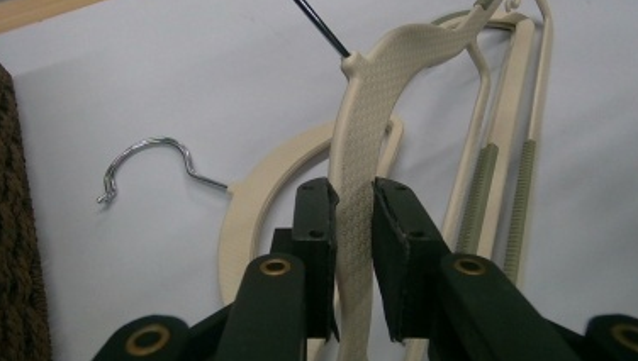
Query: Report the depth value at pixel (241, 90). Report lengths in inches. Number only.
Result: 9.8
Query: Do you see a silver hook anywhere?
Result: Yep
